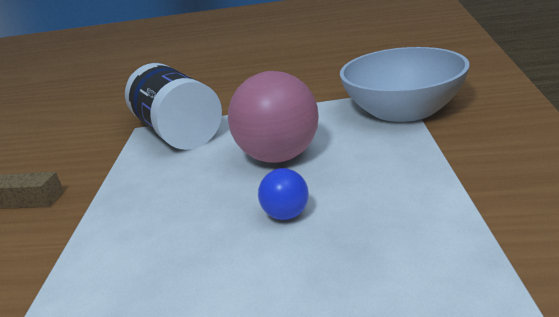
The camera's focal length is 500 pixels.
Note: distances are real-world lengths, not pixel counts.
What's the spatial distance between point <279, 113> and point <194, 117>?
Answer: 10.1 cm
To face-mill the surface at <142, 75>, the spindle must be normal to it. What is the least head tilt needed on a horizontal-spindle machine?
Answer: 65 deg
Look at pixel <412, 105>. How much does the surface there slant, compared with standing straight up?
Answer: 29 deg
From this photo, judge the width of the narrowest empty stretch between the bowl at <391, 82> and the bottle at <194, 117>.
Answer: 10.2 cm
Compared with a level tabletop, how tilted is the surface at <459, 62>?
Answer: 79 deg
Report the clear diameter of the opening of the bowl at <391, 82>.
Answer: 9.7 cm
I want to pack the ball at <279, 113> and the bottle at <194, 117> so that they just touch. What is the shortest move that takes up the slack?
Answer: 3.5 cm
